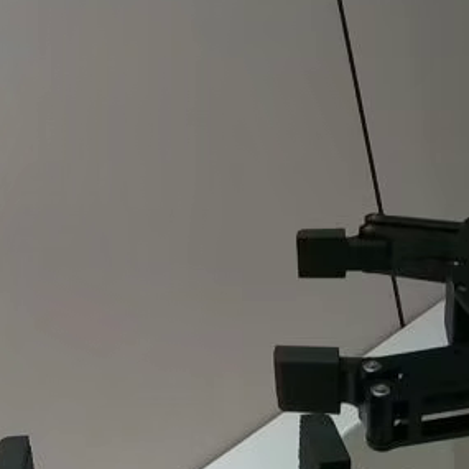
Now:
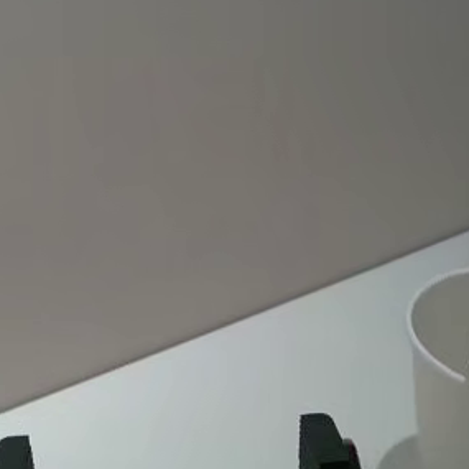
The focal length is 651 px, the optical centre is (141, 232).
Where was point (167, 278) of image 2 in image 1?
[87, 462]
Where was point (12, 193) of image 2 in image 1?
out of view
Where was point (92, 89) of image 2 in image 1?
out of view
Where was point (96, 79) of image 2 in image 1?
out of view
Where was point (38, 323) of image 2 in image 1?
out of view
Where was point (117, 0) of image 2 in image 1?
out of view
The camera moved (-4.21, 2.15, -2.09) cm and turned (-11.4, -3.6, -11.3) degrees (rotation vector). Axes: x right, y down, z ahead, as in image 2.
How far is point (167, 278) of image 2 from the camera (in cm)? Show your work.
Match in image 1: (87, 462)
Lens distortion: small
Without the rotation = (87, 462) rotated by (11.4, 3.6, 11.3) degrees = (100, 314)
Parallax in x = 100 - 167 = -67 px
Pixels from centre = 100 - 141 = -41 px
Depth = (focal length * move right - pixels from centre * move ahead) / parallax = (651 * (-4.21) - (-41) * (-2.09)) / (-67) = (-2740.71 - 85.69) / (-67) = -2826.4 / (-67) = 42.2 cm
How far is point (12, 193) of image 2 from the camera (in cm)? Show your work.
Match in image 1: out of view, so can't triangulate
Depth ≈ 35.9 cm
